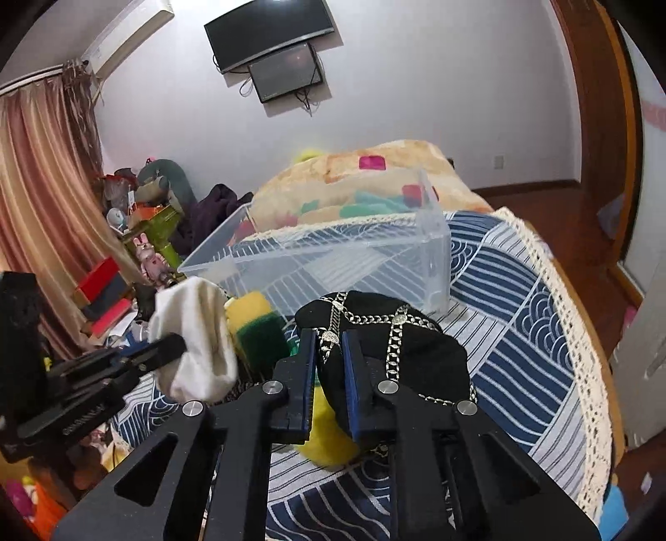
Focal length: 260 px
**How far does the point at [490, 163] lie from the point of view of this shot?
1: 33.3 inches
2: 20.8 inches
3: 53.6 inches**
3

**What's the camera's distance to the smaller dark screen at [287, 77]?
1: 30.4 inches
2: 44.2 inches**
2

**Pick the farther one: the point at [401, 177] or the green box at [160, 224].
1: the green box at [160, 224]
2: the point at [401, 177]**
1

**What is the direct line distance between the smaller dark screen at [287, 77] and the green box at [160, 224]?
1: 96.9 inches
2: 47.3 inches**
2

